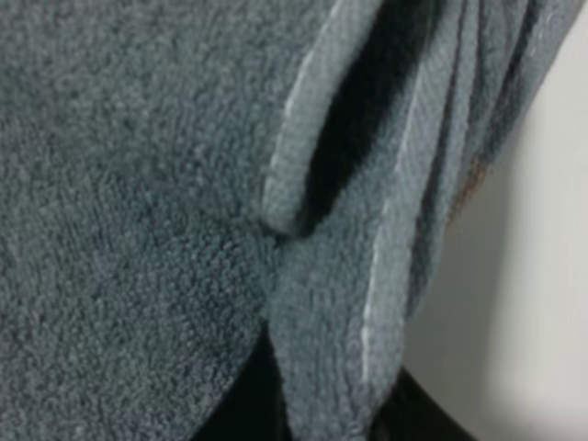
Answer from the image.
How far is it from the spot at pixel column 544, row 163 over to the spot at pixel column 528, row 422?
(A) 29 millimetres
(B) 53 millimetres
B
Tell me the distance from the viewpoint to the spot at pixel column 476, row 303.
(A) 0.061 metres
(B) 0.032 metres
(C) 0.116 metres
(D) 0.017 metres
C
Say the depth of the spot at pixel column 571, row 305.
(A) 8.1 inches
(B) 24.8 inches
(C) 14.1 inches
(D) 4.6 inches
D
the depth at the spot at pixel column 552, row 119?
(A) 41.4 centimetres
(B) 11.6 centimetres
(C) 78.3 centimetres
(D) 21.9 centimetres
B
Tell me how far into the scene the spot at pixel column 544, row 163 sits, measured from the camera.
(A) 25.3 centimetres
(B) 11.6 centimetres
B
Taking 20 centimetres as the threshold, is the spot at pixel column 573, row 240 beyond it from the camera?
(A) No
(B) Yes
A
